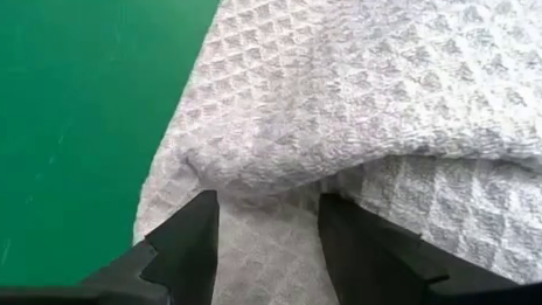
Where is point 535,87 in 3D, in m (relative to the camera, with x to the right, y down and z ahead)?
(0.064, -0.016, 0.098)

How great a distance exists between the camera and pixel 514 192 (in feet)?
0.311

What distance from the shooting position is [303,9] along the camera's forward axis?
13.5 centimetres

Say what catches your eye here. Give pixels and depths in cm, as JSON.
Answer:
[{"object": "light grey towel", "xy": [418, 82], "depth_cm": 10.0}]

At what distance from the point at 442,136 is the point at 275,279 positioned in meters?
0.062

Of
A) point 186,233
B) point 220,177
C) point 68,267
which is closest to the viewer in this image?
point 186,233

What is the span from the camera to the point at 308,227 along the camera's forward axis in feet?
0.387

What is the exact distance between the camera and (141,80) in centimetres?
15.5

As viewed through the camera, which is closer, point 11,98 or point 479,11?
point 479,11

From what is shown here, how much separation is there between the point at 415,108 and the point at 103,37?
0.136m

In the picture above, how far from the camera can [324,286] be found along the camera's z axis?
11.6cm

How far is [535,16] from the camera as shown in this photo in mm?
106

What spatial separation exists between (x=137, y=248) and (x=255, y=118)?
0.065m

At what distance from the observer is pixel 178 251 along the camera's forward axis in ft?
0.221

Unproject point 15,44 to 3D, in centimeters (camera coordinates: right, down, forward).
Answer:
(-12.4, -5.2, 16.9)

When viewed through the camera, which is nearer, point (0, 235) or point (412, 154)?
point (412, 154)

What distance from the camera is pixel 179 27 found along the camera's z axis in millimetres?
158

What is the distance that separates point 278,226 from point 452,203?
0.159 ft
